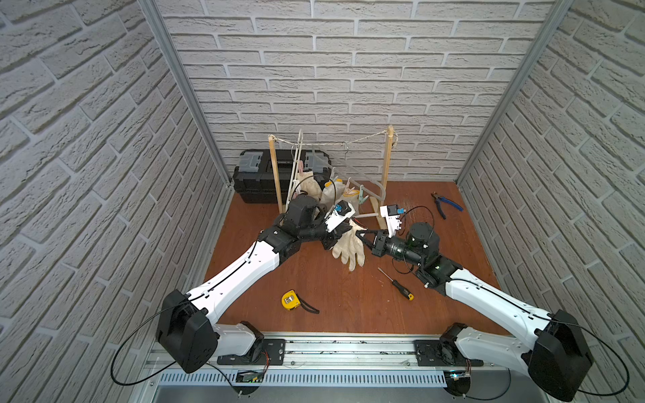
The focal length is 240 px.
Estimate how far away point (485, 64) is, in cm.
84.5
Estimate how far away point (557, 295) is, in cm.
72.6
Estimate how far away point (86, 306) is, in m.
0.549
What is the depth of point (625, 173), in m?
0.553
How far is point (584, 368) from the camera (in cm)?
42.4
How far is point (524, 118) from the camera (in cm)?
85.1
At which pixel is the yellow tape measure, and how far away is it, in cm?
(290, 299), 83.2 cm
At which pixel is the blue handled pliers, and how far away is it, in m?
(438, 199), 1.147 m
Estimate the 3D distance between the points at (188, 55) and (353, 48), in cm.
55.9
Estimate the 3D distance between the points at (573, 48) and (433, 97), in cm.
38.6
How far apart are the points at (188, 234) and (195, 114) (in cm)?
47.2
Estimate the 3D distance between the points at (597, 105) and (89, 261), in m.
1.279
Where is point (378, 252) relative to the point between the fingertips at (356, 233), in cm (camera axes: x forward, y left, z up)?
-8.3, -4.9, -4.3
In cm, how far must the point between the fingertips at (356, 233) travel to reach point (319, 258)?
28.3
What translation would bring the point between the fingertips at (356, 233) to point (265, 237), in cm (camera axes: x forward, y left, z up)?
-18.3, 22.7, 1.3
